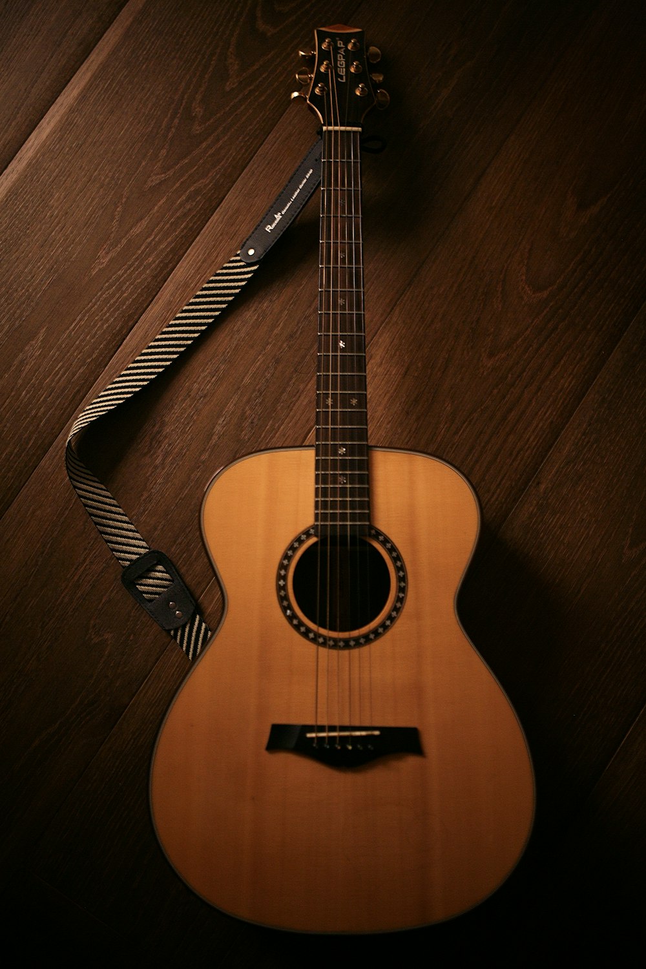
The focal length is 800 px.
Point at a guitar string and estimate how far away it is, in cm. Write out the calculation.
Position in the image: (334, 398)
Edges: (334, 73), (339, 742)
Size in the image = √((339 − 334)² + (742 − 73)²) = 669 px
Actual size ≈ 75.5 cm
Depth = focal length × actual size / size in the image = 800 × 75.5 / 669 = 90.3 cm
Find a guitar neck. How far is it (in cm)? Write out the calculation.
Position in the image: (341, 342)
Edges: (341, 130), (343, 528)
Size in the image = √((343 − 341)² + (528 − 130)²) = 398 px
Actual size ≈ 44.4 cm
Depth = focal length × actual size / size in the image = 800 × 44.4 / 398 = 89.2 cm
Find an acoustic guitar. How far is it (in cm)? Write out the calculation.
Position in the image: (341, 643)
Edges: (341, 32), (341, 927)
Size in the image = 927 − 32 = 895 px
Actual size ≈ 91.1 cm
Depth = focal length × actual size / size in the image = 800 × 91.1 / 895 = 81.4 cm
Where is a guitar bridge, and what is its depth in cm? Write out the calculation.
Position in the image: (343, 743)
Edges: (267, 741), (420, 745)
Size in the image = √((420 − 267)² + (745 − 741)²) = 153 px
Actual size ≈ 15.2 cm
Depth = focal length × actual size / size in the image = 800 × 15.2 / 153 = 79.5 cm
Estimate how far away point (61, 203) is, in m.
1.058
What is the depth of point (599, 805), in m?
0.945
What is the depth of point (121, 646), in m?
0.989
